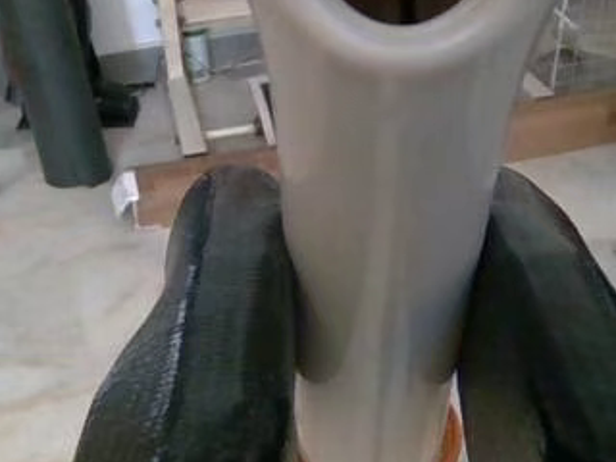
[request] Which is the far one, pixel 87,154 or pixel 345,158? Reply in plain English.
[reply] Pixel 87,154.
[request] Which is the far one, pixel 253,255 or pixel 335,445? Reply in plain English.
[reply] Pixel 335,445.
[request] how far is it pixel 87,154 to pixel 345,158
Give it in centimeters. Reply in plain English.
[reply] Around 143.8 centimeters.
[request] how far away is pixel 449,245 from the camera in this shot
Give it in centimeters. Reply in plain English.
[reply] Maybe 7.4 centimeters.
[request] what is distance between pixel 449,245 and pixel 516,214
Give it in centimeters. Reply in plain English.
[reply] 1.2 centimeters or so.
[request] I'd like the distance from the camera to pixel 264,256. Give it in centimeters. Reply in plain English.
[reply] About 7.9 centimeters from the camera.
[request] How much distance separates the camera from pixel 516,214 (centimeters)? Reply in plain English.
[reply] I'd say 8.2 centimeters.
